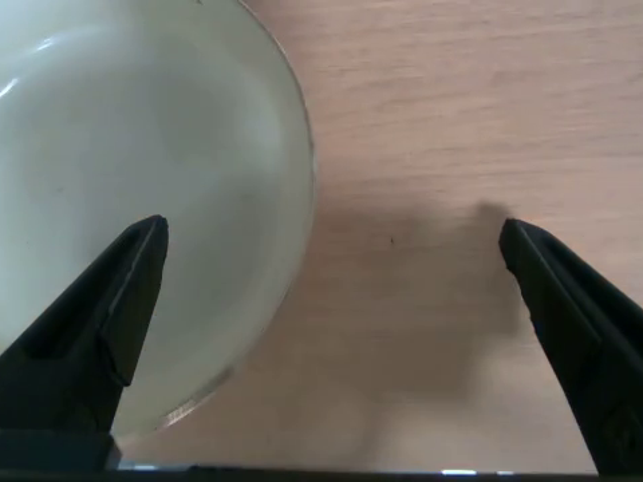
what depth is pixel (279, 208) at
Roughly 0.154 metres.
Depth reading at the small bowl seen at (79, 201)?
Roughly 0.164 metres.
What's the range from the camera to pixel (31, 85)?
Roughly 0.164 metres.
What's the depth of pixel (414, 20) in this frame?
Roughly 0.164 metres.
Pixel (327, 326) is how far from the camera?
Roughly 0.151 metres.
What's the camera's distance to pixel (414, 62)?
Roughly 0.162 metres.
Can you tell how far pixel (503, 44) is from the camera?
Roughly 0.161 metres.
Need depth of pixel (74, 85) from the camera.
Roughly 0.164 metres.
